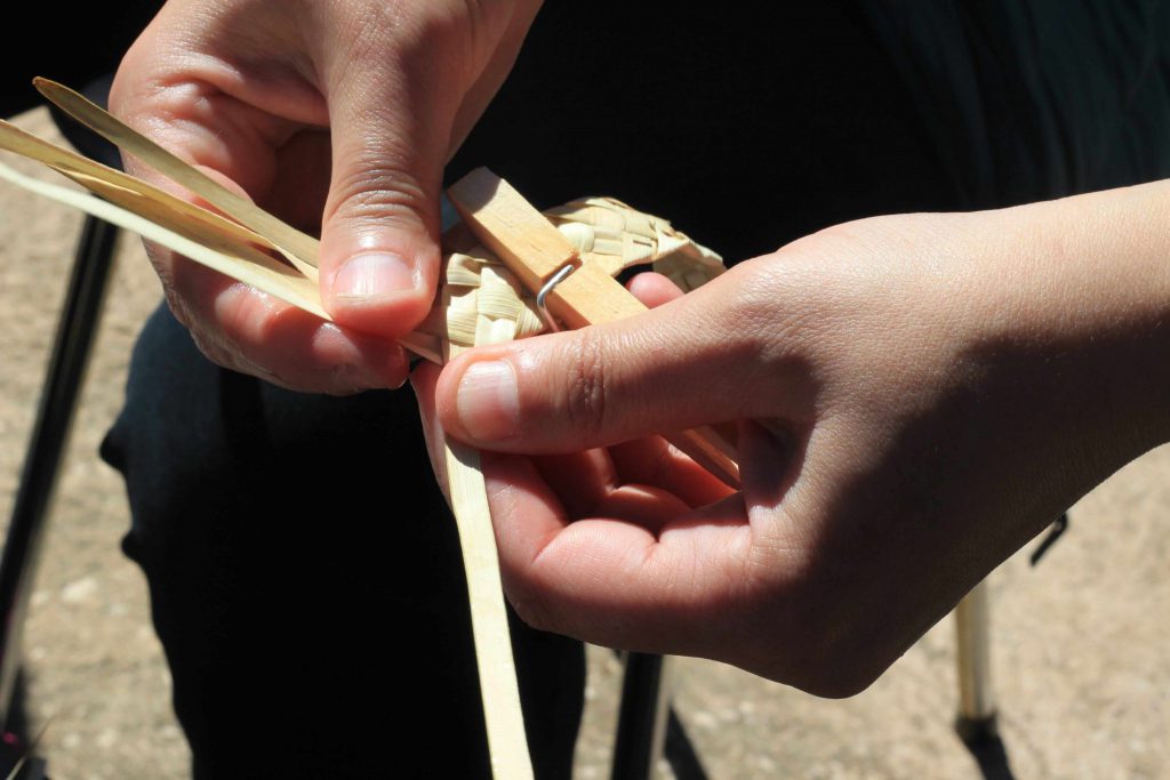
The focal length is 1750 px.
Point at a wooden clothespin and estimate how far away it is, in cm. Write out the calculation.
Position in the image: (571, 290)
Opposite edges: (466, 176), (737, 487)
Span in the image = sqrt((737 - 466)^2 + (487 - 176)^2) = 413 px
Physical span: about 7.0 cm
Distance = focal length * physical span / span in the image = 1750 * 7.0 / 413 = 29.7 cm
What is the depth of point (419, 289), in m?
0.292
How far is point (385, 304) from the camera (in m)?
0.287
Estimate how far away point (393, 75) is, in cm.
30.2
